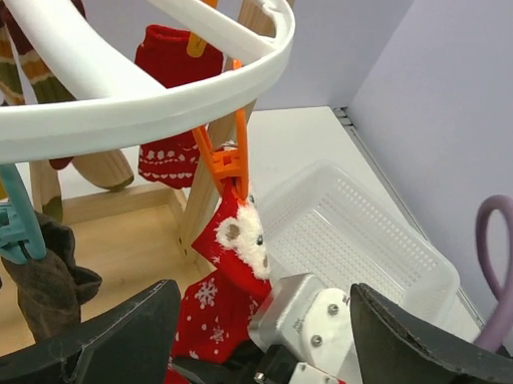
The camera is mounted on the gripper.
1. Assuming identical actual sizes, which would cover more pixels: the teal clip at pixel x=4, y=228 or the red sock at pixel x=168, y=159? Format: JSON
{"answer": "the teal clip"}
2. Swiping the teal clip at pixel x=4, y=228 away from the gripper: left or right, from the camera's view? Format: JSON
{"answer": "left"}
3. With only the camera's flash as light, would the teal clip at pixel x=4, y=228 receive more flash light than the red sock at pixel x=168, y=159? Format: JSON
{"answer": "yes"}
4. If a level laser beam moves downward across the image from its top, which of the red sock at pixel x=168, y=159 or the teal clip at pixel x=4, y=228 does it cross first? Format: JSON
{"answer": "the red sock"}
